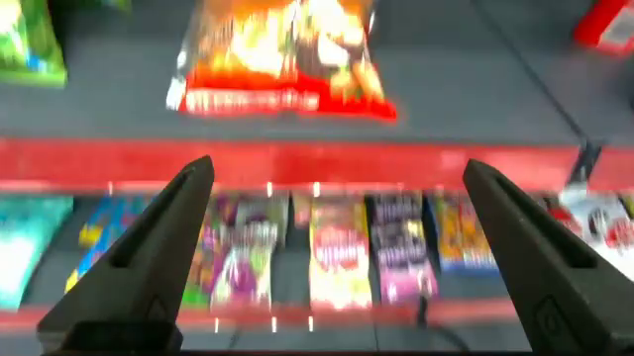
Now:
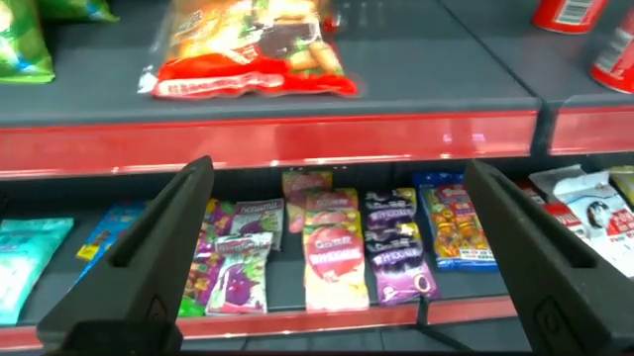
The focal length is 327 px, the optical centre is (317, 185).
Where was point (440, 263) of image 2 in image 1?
[442, 262]
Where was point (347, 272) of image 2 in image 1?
[351, 266]
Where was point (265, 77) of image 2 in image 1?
[302, 97]
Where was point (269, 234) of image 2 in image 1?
[275, 227]
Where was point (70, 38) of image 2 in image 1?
[81, 23]
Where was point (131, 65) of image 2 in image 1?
[154, 66]
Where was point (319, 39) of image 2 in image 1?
[363, 58]
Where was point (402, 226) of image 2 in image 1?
[407, 223]
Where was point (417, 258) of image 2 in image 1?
[420, 256]
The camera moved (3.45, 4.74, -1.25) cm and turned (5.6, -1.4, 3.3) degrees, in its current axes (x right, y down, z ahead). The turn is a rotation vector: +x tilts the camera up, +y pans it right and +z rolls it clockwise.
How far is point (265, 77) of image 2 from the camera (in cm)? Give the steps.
Match in image 1: (302, 97)
Lens distortion: small
Corrected for the turn = (302, 97) rotated by (-5.6, 1.4, -3.3) degrees = (306, 131)
Disparity in y = 131 - 77 = 54 px
Pixels from centre = 131 - 185 = -54 px
Depth = (focal length * move down - pixels from centre * move ahead) / disparity = (327 * 4.74 - (-54) * (-1.25)) / 54 = (1549.98 - 67.5) / 54 = 1482.48 / 54 = 27.5 cm
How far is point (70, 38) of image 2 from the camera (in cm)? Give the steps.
Match in image 1: (81, 23)
Lens distortion: small
Corrected for the turn = (81, 23) rotated by (-5.6, 1.4, -3.3) degrees = (94, 76)
Disparity in y = 76 - 38 = 38 px
Pixels from centre = 76 - 185 = -109 px
Depth = (focal length * move down - pixels from centre * move ahead) / disparity = (327 * 4.74 - (-109) * (-1.25)) / 38 = (1549.98 - 136.25) / 38 = 1413.73 / 38 = 37.2 cm
